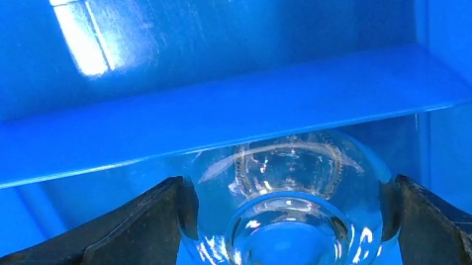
The approach-axis offset between the TCP and the blue divided bin seen at 143,33 is 48 millimeters.
The horizontal offset in the image from the tool tip to the blue divided bin seen at 143,33 is 58 millimeters left.
